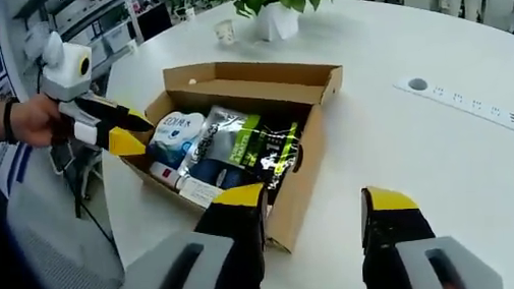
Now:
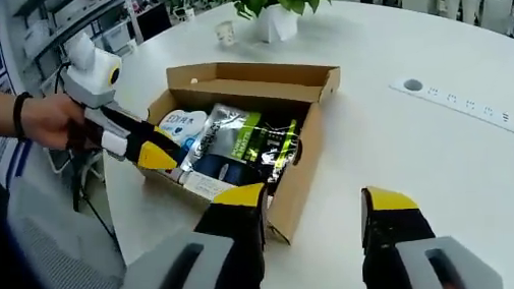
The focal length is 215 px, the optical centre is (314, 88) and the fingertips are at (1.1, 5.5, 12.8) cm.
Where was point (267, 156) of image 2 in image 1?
[266, 161]
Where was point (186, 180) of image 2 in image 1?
[183, 186]
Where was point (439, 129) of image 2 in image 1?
[445, 130]
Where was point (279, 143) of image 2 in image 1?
[279, 148]
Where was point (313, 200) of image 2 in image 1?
[315, 205]
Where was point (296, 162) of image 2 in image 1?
[297, 168]
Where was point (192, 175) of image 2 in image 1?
[189, 181]
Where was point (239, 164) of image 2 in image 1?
[237, 169]
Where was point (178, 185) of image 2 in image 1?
[174, 193]
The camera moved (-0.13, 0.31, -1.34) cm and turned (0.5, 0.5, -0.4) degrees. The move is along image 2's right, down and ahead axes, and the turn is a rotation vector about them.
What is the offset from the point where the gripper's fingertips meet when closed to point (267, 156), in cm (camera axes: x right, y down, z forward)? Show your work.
Same point in image 1: (266, 161)
Lens distortion: small
Corrected for the turn = (266, 161) rotated by (-0.5, -0.5, 0.4) degrees = (263, 163)
Parallax in y = 163 − 156 = 7 px, too small to triangulate
Estimated depth ≈ 24.8 cm
Right of the camera ≈ -5.7 cm
Down from the camera ≈ 8.3 cm
From the fingertips = (right, down, depth) − fingertips = (-5.7, 8.3, 24.8) − (1.1, 5.5, 12.8) = (-6.8, 2.8, 12.0) cm
Between the fingers? no
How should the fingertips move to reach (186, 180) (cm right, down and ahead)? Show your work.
Same point in image 1: (183, 186)
Lens distortion: too large to triangulate
Estimated depth ≈ 20.2 cm
Right of the camera ≈ -14.8 cm
Down from the camera ≈ 10.7 cm
From the fingertips = (right, down, depth) − fingertips = (-14.8, 10.7, 20.2) − (1.1, 5.5, 12.8) = (-15.9, 5.2, 7.4) cm
Between the fingers? no
